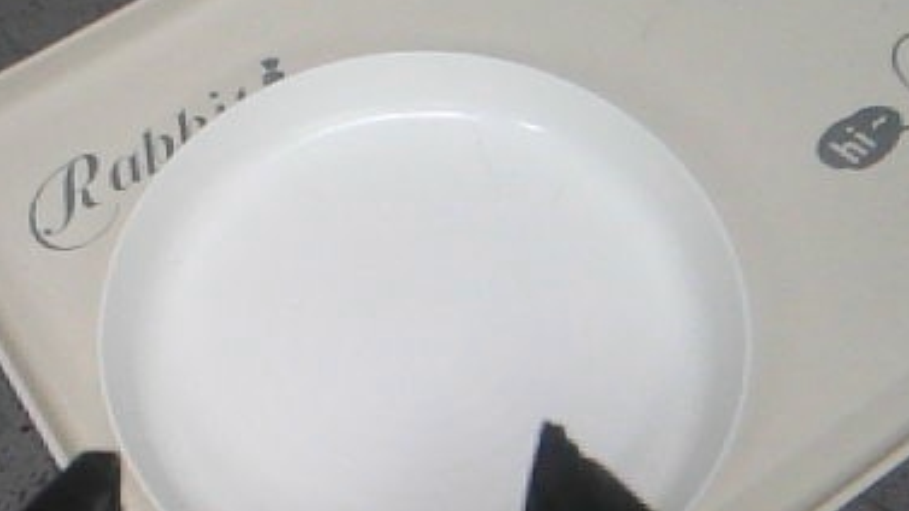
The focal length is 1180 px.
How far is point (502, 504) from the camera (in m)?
0.32
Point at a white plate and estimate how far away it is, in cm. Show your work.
Pixel: (415, 256)
Edge pixels: (151, 497), (685, 173)
Span in pixels = √((685 − 151)² + (497 − 173)²) = 625 px
Real span ≈ 18.2 cm
Distance = focal length × real span / span in pixels = 1180 × 18.2 / 625 = 34.4 cm
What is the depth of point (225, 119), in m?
0.37
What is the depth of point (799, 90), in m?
0.39
